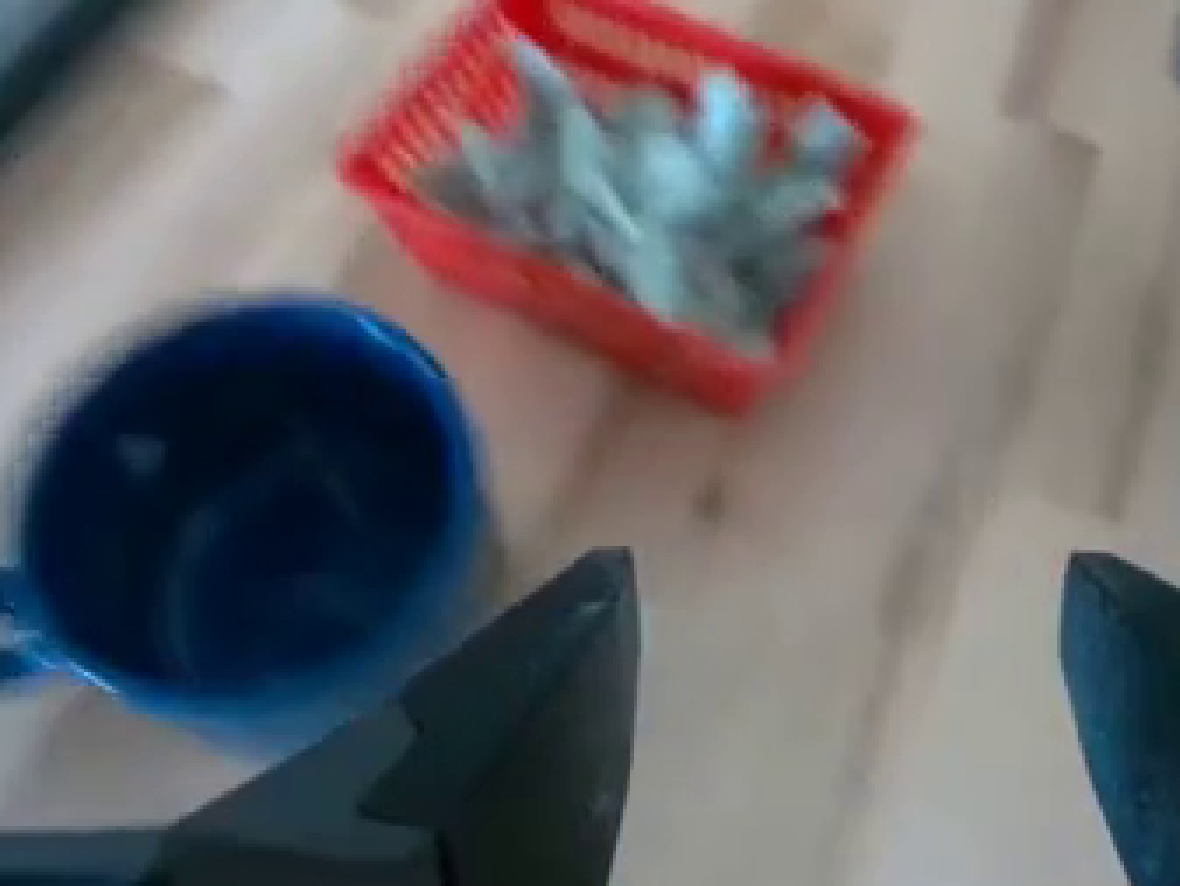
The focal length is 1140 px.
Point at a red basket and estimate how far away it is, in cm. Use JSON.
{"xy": [621, 40], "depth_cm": 39.3}
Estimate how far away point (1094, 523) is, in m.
0.37
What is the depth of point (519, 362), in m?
0.38
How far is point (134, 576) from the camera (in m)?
0.30
